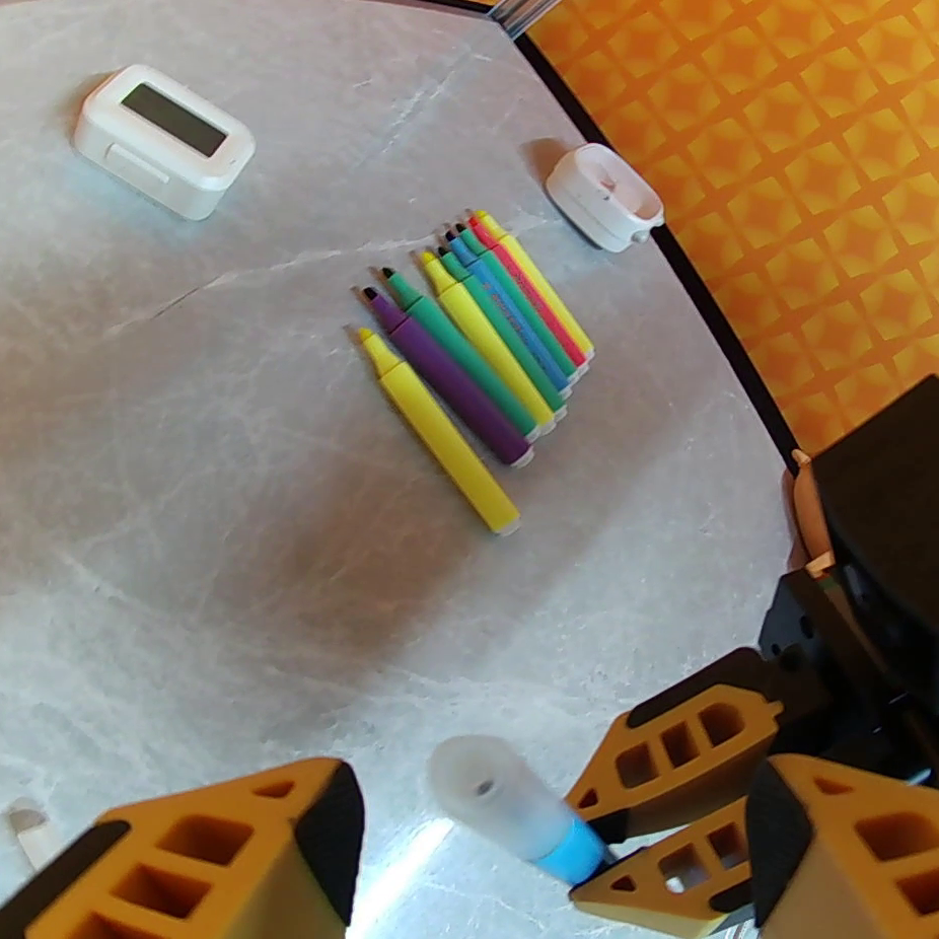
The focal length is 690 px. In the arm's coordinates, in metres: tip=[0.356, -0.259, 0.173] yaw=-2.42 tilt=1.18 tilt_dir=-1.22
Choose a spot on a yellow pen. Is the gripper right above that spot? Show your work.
Yellow pen: at (400, 381)
Spot straight below the gripper: (439, 767)
Gap right in the image ~ 0.062 m, ignoring height (the point only appears left of the landing spot because of the viewpoint)
Gap up in the image ~ 0.188 m
Image right, in the arm's axes = (cos(yaw), sin(yaw)) = (cos(-2.42), sin(-2.42)) = (-0.751, -0.661)
Image up, in the arm's axes = (-sin(yaw), cos(yaw)) = (0.661, -0.751)
Move = gap right * image right + gap up * image up = 0.062 * (-0.751, -0.661) + 0.188 * (0.661, -0.751) = (0.078, -0.182) m
Goal = tip + move = (0.356, -0.259) + (0.078, -0.182) = (0.434, -0.441) m
Length of the move = sqrt(0.078**2 + (-0.182)**2) = 0.198 m
Lined up (within 0.02 m)? 0.198 >= 0.02, so no
